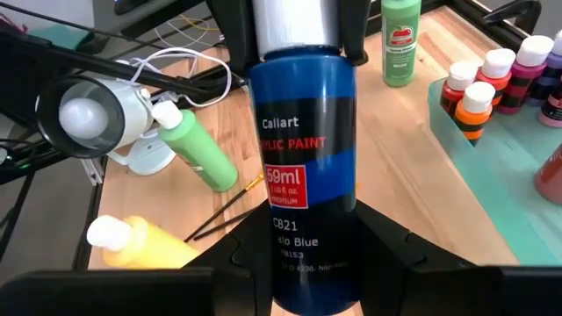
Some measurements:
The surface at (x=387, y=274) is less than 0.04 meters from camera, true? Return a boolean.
false

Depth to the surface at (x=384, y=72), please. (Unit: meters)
0.455 meters

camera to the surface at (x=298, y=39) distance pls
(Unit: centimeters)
8.1 centimeters

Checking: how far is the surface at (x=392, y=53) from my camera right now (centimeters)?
41.3 centimeters

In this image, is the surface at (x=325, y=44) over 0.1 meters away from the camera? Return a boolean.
false

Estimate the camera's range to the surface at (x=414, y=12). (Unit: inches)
14.3 inches

